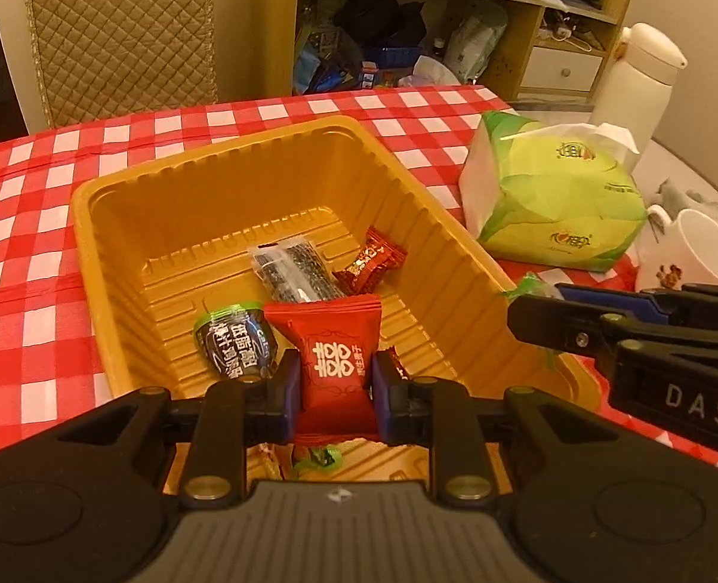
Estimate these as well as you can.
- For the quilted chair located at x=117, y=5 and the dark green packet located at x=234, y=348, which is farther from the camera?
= quilted chair
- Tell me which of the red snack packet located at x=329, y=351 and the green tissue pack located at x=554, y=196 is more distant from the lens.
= green tissue pack
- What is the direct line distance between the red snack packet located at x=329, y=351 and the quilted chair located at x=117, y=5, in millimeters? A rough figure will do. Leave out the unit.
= 965
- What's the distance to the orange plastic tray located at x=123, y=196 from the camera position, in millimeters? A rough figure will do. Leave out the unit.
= 258
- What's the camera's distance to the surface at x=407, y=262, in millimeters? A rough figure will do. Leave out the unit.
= 298
